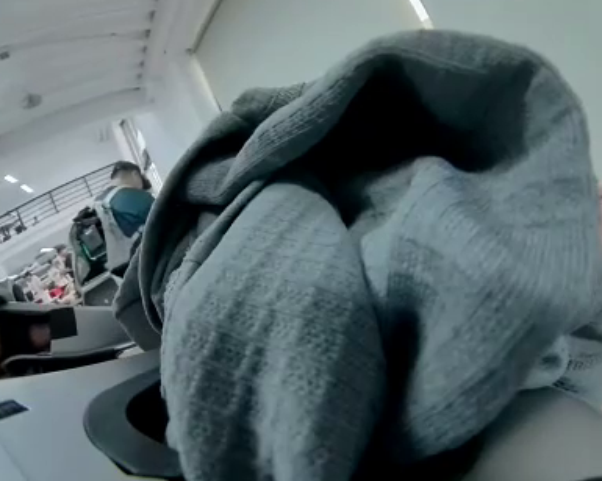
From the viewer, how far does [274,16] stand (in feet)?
3.398

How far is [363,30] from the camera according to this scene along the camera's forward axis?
0.855 m

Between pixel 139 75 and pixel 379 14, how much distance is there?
2393mm

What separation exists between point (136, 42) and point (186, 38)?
0.504 meters

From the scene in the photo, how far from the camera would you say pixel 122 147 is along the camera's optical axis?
4.754 m

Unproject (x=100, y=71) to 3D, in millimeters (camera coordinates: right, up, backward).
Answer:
(-1797, 1510, -1397)

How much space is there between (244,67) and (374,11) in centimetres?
98.5

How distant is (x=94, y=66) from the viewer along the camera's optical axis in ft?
4.247

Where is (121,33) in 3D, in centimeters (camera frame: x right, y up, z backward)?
(-141.5, 162.9, -116.5)

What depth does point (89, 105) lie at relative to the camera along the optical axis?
1.666 m

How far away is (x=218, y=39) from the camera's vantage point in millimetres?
1364

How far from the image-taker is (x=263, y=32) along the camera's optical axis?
1142mm

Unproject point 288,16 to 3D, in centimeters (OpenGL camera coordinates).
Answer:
(-5.3, 125.2, -99.6)

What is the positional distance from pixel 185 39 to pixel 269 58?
90.9 cm

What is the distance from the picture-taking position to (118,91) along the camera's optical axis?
5.987 feet

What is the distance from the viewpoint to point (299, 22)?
3.254 feet
